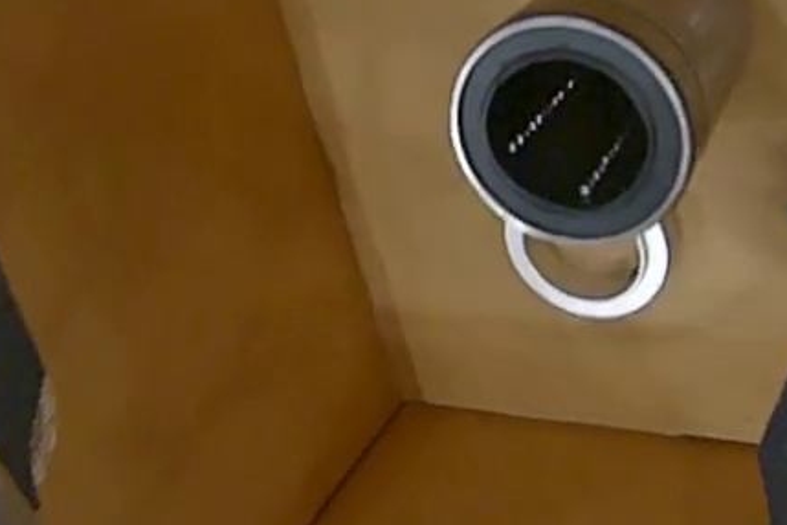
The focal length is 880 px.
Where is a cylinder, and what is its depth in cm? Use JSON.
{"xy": [589, 101], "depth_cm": 19.2}
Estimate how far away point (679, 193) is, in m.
0.17
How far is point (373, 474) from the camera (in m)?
0.31
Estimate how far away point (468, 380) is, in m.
0.32
